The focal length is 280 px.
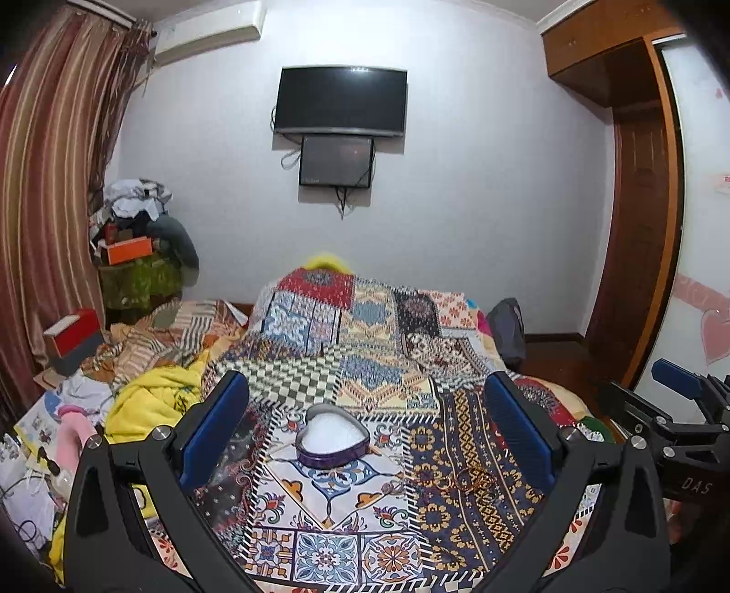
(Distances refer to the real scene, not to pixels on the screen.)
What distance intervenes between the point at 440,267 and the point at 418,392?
1.327 m

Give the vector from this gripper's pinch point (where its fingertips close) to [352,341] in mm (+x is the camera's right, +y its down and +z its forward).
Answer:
(-36, 96, 628)

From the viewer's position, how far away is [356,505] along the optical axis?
0.259 meters

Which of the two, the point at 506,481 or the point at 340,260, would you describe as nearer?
the point at 506,481

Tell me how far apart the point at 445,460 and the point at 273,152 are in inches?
65.31

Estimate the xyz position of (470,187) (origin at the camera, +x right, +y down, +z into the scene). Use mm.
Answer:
(632, -643, 1529)

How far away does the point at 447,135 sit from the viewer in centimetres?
142.2

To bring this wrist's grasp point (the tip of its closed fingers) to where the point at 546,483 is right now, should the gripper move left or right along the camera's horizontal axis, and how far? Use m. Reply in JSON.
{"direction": "right", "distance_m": 0.054}

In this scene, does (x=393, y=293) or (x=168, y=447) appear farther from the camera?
(x=393, y=293)

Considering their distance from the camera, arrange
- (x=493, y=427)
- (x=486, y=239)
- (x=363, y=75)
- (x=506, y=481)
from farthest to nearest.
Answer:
(x=486, y=239) > (x=363, y=75) > (x=493, y=427) > (x=506, y=481)

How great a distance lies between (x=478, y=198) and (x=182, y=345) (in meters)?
1.711

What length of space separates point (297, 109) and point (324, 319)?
1.226 meters

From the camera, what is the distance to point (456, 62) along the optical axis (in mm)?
1247

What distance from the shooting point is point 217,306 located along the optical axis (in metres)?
1.063

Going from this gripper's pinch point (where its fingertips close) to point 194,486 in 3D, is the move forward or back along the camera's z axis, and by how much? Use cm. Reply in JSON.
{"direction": "back", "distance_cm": 7.2}

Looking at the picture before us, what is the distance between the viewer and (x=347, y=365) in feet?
1.700

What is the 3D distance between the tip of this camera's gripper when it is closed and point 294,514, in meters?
0.255

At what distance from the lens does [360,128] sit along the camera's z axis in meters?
1.341

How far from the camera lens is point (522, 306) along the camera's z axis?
5.920 ft

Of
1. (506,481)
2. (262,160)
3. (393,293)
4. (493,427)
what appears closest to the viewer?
(506,481)

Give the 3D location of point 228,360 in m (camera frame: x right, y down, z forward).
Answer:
(-0.332, 0.160, 0.607)

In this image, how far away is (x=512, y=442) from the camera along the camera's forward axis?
0.082 metres

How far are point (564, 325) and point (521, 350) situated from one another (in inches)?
30.46

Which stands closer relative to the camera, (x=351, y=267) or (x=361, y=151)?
(x=361, y=151)

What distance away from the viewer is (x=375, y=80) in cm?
124.5

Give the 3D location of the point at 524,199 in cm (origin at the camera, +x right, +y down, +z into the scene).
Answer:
(103.8, -62.0, 154.8)

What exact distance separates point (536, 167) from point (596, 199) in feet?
2.186
